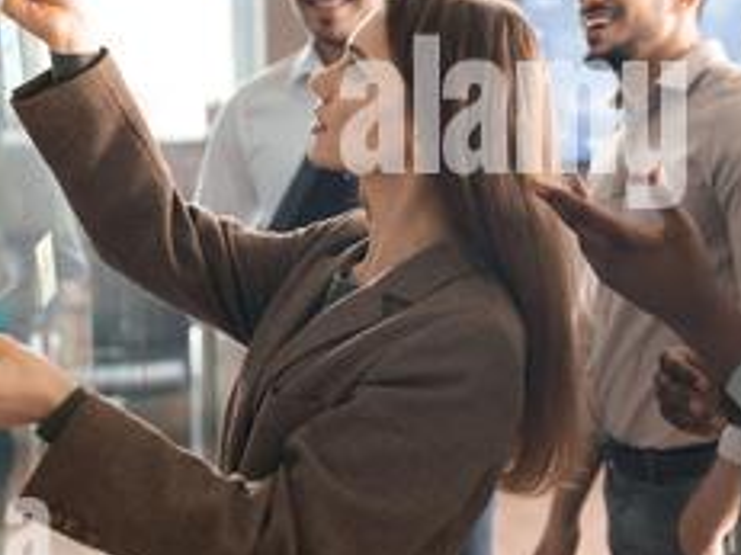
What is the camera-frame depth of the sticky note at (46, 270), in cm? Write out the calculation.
Opposite edges: (45, 233), (48, 307)
Physical size across the view ≈ 8.9 cm
Size in the image = sqrt((48 - 45)^2 + (307 - 233)^2) = 74 px
Focal length ≈ 1340 px
Distance from the camera = focal length * physical size / size in the image = 1340 * 8.9 / 74 = 161.2 cm
